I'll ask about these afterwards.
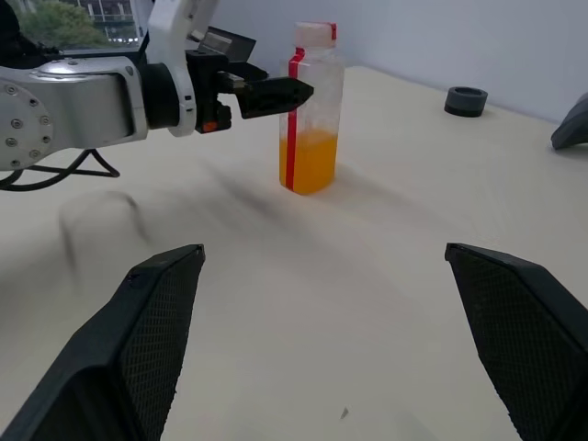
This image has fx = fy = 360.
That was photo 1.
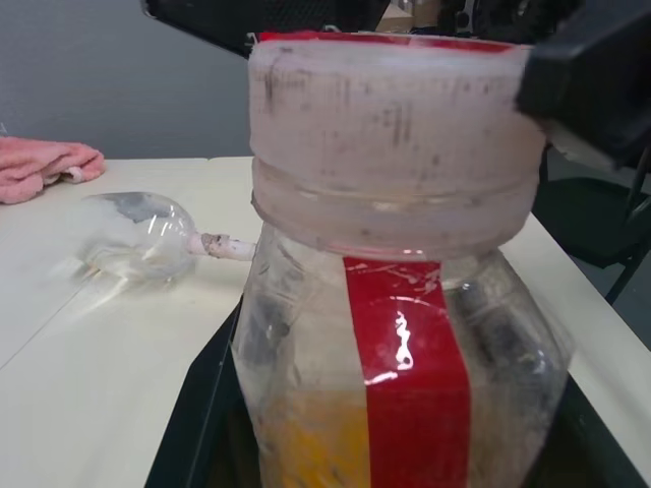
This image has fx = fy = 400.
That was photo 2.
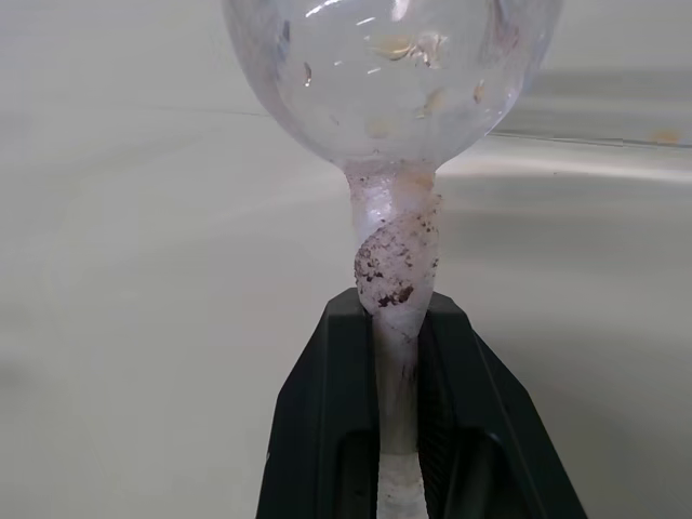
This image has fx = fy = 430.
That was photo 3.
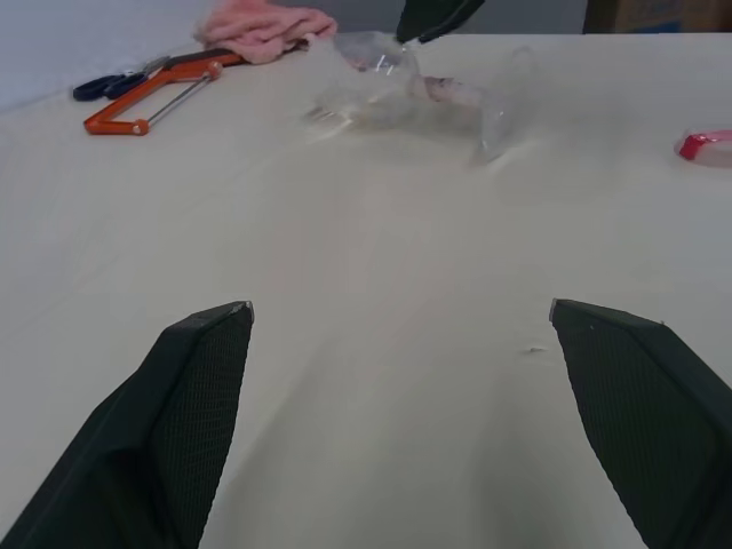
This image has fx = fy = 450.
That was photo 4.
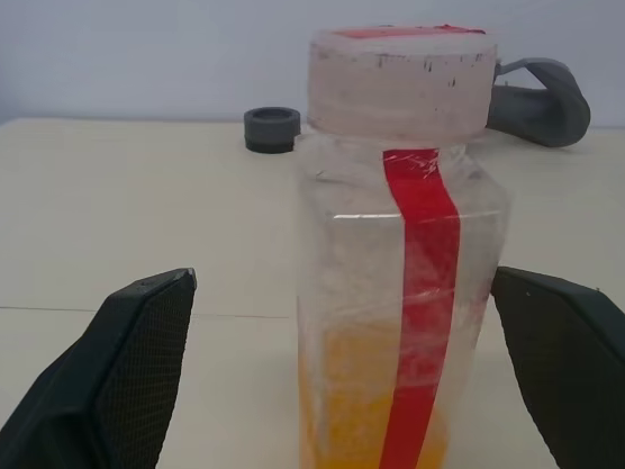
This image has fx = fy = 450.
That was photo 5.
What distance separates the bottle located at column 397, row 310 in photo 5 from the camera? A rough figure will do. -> It's 0.10 meters away.
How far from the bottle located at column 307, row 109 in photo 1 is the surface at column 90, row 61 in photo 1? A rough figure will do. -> Around 0.18 meters, point to point.
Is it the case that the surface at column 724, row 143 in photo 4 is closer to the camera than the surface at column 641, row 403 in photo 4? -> Nope
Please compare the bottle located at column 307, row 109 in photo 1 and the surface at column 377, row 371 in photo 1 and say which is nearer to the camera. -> Should be the surface at column 377, row 371 in photo 1.
